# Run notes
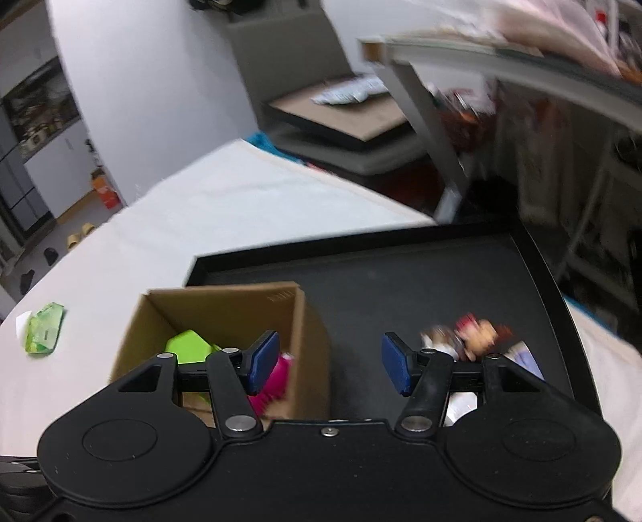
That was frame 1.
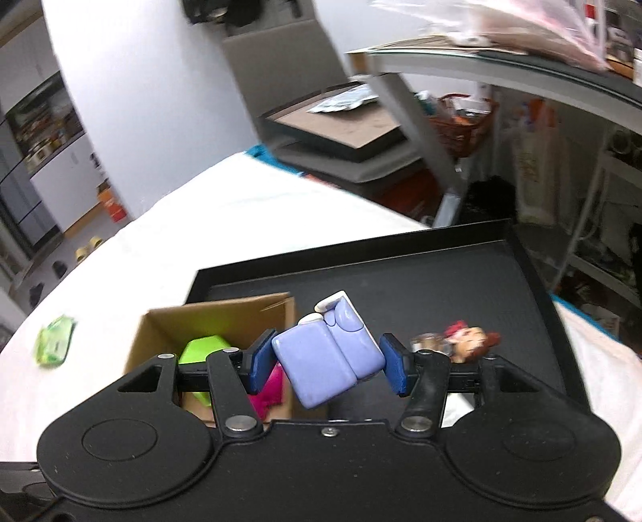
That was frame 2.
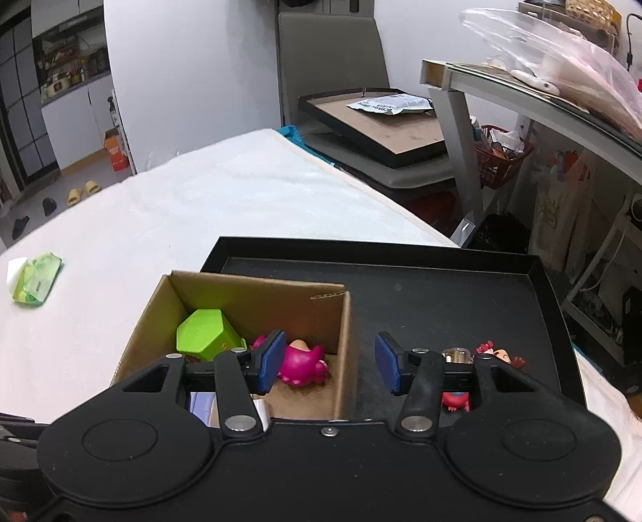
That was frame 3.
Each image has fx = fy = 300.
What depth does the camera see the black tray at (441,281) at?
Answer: 32.1 cm.
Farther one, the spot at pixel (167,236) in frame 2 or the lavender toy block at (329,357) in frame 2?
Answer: The spot at pixel (167,236) in frame 2.
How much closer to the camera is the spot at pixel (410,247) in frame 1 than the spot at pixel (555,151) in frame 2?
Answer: 7.5 cm.
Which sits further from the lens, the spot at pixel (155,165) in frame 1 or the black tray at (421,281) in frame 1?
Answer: The spot at pixel (155,165) in frame 1.
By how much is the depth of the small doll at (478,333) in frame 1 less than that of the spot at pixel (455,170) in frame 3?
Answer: 27.8 cm.
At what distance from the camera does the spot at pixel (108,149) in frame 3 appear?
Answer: 150.8 cm.
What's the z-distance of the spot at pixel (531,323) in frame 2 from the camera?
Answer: 24.2 cm.
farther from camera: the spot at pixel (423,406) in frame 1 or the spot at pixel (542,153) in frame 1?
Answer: The spot at pixel (542,153) in frame 1.
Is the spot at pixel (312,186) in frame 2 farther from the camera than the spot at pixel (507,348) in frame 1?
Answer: Yes.
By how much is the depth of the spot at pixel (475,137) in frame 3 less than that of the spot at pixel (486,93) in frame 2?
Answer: 10.6 cm.
